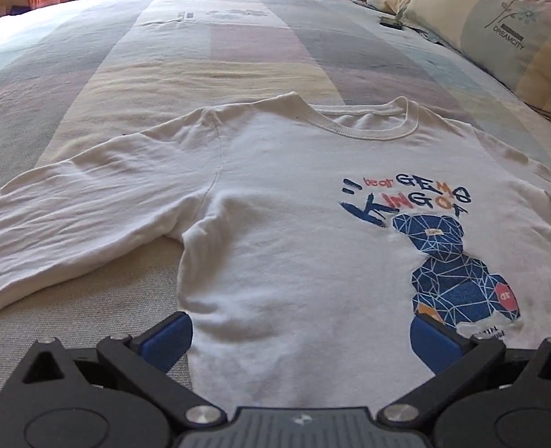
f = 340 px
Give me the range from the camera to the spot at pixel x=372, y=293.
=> 21.8 cm.
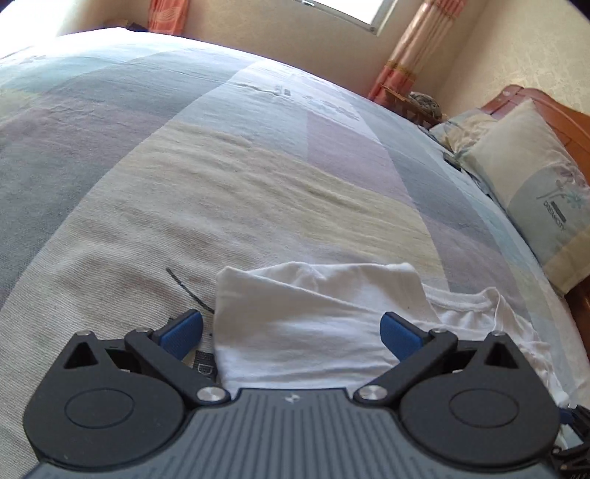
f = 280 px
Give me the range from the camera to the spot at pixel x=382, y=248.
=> 26.0 cm.
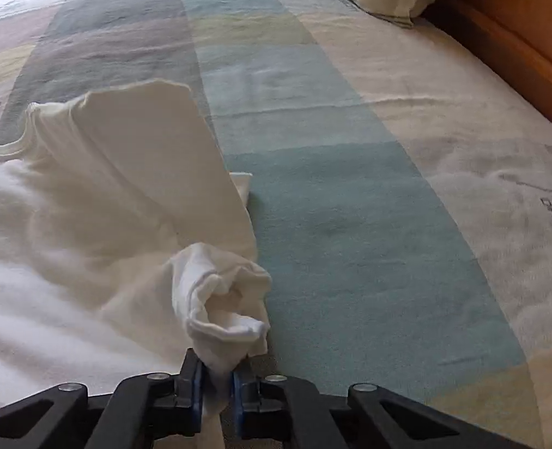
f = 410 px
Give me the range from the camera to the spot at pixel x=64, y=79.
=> 43.2 cm.
